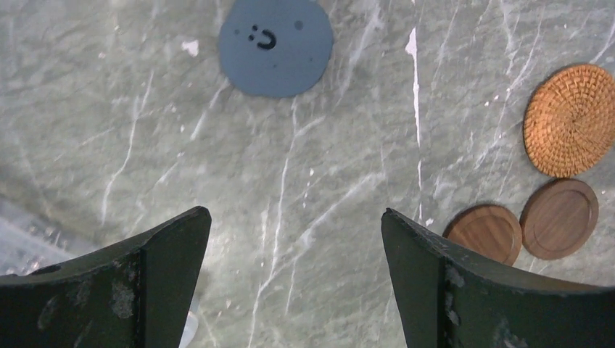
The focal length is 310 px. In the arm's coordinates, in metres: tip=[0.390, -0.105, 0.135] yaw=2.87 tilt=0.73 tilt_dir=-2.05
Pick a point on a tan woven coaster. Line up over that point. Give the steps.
Tan woven coaster: at (568, 125)
Spot straight below the gripper: (274, 171)
Error right in the image ≈ 0.283 m
Error up in the image ≈ 0.042 m
Image right, in the arm's axes = (cos(yaw), sin(yaw)) = (cos(2.87), sin(2.87)) = (-0.963, 0.268)
Image up, in the arm's axes = (-sin(yaw), cos(yaw)) = (-0.268, -0.963)
Move = error right * image right + error up * image up = 0.283 * (-0.963, 0.268) + 0.042 * (-0.268, -0.963) = (-0.284, 0.035) m
Target = tip + move = (0.390, -0.105) + (-0.284, 0.035) = (0.106, -0.070) m
Distance to move = sqrt((-0.284)^2 + 0.035^2) = 0.286 m
Lined up before moving (within 0.02 m)? 0.286 >= 0.02, so no
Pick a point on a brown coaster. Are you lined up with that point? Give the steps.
Brown coaster: at (560, 212)
Spot straight below the gripper: (274, 171)
Error right in the image ≈ 0.295 m
Error up in the image ≈ -0.048 m
Image right, in the arm's axes = (cos(yaw), sin(yaw)) = (cos(2.87), sin(2.87)) = (-0.963, 0.268)
Image up, in the arm's axes = (-sin(yaw), cos(yaw)) = (-0.268, -0.963)
Move = error right * image right + error up * image up = 0.295 * (-0.963, 0.268) + (-0.048) * (-0.268, -0.963) = (-0.271, 0.125) m
Target = tip + move = (0.390, -0.105) + (-0.271, 0.125) = (0.119, 0.020) m
Distance to move = sqrt((-0.271)^2 + 0.125^2) = 0.298 m
Lined up (within 0.02 m)? 0.298 >= 0.02, so no
